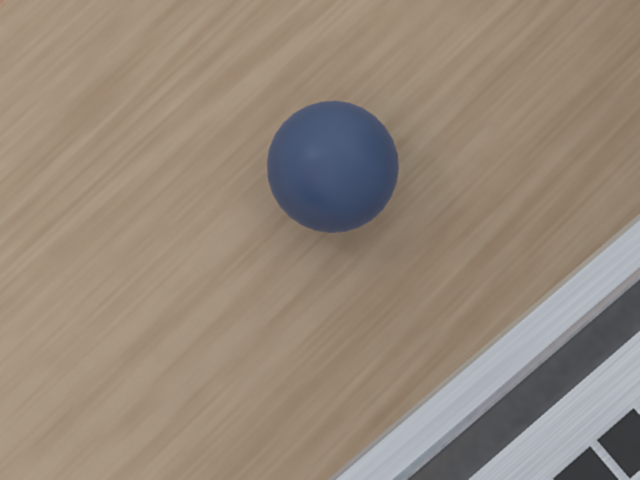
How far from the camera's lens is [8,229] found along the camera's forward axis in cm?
43.6

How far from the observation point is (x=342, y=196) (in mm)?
402

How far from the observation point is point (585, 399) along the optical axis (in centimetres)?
42.1

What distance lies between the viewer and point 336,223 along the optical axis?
41.0 cm

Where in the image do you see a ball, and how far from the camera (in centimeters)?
(332, 166), 39.9 centimeters

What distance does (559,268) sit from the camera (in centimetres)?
43.9

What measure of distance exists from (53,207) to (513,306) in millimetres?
159

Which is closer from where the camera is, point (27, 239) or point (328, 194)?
point (328, 194)

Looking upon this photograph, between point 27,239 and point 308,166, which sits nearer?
point 308,166

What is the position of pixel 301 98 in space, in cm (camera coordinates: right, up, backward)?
(-0.6, 4.9, -44.5)

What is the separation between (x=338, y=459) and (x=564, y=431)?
2.92 inches

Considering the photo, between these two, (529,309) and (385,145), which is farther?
(385,145)

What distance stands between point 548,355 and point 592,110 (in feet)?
0.790

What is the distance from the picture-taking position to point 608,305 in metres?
0.228

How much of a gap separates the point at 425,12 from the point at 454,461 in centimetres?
22.0

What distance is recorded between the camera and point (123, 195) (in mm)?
438

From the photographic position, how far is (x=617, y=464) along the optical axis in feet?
1.371

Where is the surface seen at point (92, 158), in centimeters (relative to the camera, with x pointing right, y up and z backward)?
(-7.7, 2.8, -44.0)
